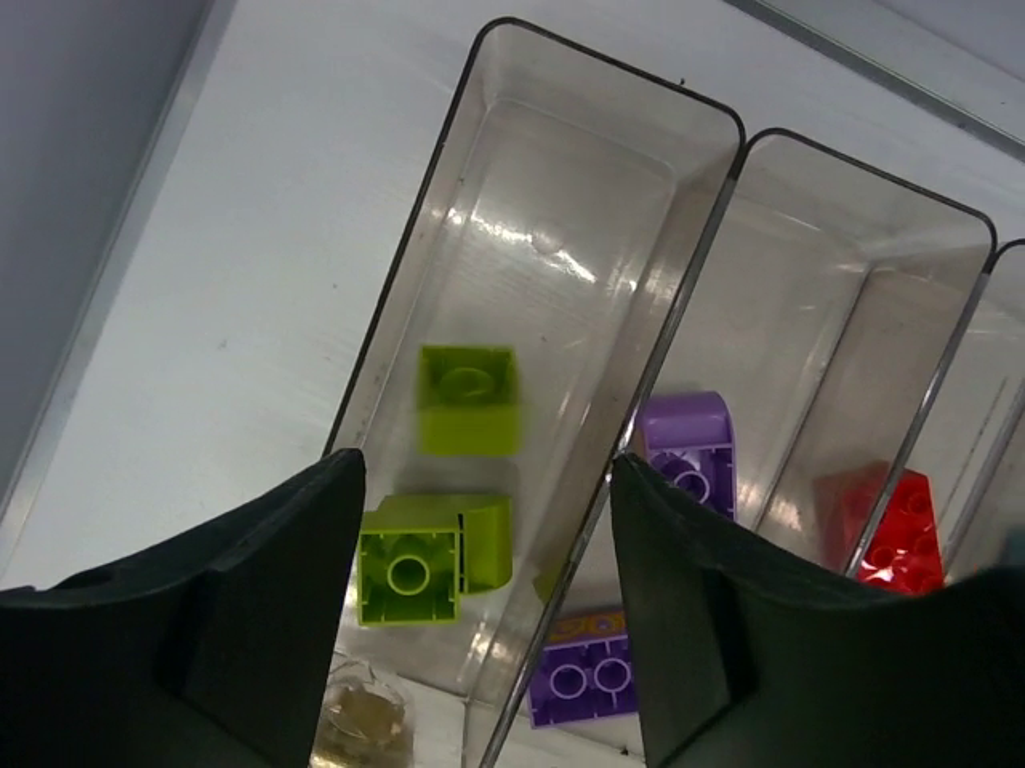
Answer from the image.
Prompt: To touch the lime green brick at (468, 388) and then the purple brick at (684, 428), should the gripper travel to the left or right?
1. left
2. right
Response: 2

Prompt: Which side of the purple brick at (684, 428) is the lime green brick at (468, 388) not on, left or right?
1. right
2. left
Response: 1

